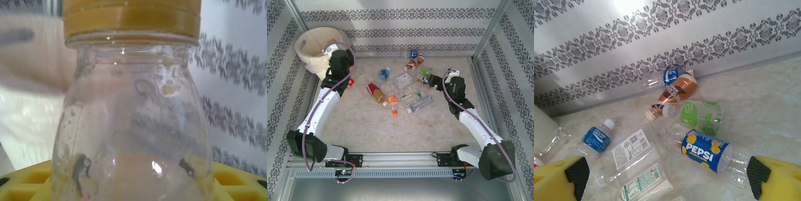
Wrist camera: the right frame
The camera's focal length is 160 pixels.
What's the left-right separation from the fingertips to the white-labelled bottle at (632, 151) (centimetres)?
Estimate: 7.6 cm left.
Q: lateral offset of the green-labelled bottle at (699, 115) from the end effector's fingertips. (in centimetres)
Maybe 6.5 cm right.
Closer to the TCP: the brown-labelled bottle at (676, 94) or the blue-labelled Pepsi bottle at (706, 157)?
Nearer: the blue-labelled Pepsi bottle
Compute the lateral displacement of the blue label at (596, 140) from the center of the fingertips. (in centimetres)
Maybe 18.5 cm left.
